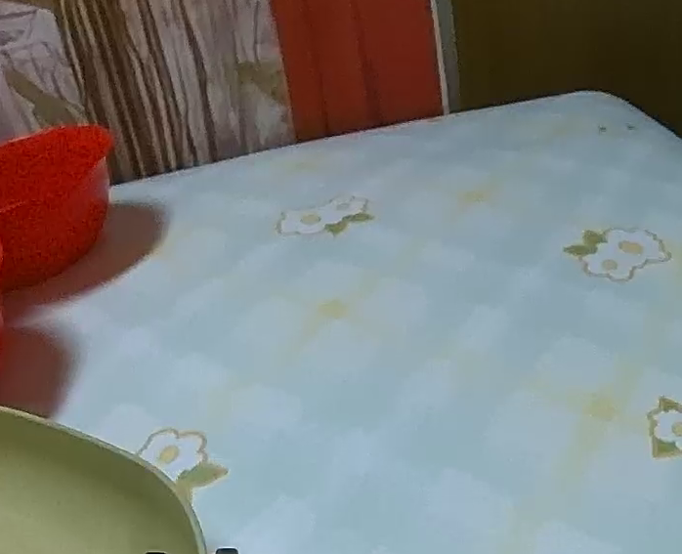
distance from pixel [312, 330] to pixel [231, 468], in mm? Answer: The distance is about 73mm.
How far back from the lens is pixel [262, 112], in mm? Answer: Roughly 493mm.
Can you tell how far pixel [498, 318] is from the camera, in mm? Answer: Somewhere near 267mm.
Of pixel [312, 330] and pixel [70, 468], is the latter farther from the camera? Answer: no
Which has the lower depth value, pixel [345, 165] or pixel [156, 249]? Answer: pixel [156, 249]
